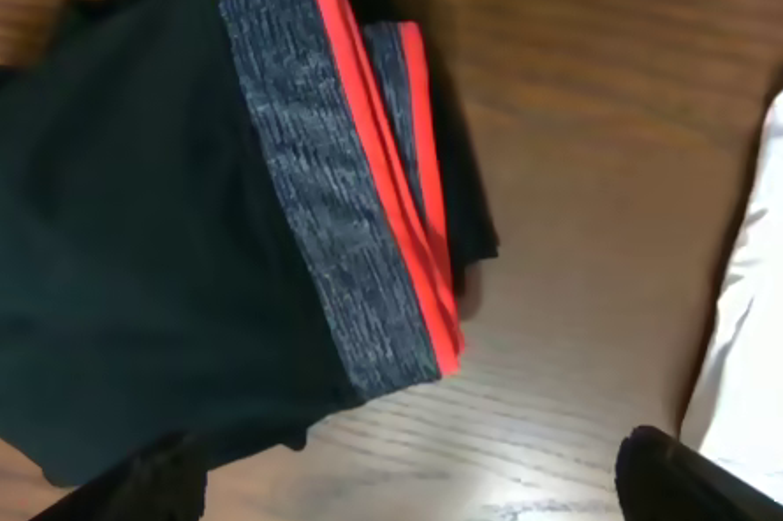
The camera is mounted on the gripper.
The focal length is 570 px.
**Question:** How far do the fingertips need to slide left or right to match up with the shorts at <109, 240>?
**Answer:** 10.9 cm to the left

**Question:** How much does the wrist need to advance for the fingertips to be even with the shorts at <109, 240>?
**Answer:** 11.7 cm

